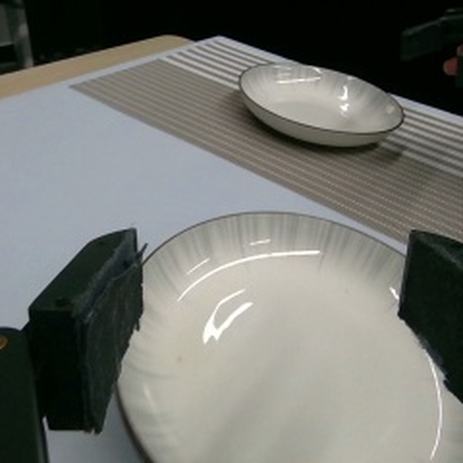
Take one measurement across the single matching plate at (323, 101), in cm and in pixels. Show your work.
Physical size ≈ 18.0 cm
Edge pixels: (239, 86), (398, 126)
Apparent size = sqrt((398 - 239)^2 + (126 - 86)^2) = 164 px
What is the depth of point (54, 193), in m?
0.309
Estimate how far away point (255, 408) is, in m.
0.190
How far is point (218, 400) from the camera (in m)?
0.190
